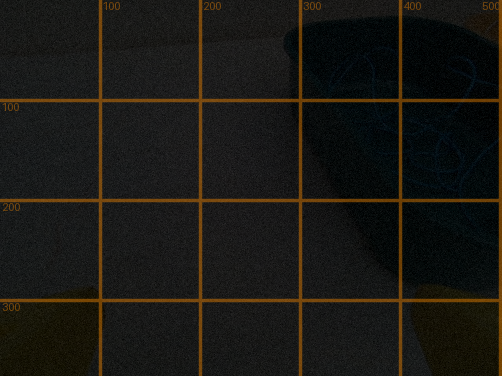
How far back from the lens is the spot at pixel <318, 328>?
about 156 millimetres

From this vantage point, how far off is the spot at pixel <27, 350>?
about 66 millimetres

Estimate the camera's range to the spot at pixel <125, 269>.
about 178 millimetres

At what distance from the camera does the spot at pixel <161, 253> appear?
about 186 millimetres

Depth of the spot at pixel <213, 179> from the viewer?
about 229 millimetres

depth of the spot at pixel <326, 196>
about 217 millimetres

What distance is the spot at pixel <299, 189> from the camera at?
about 223 millimetres

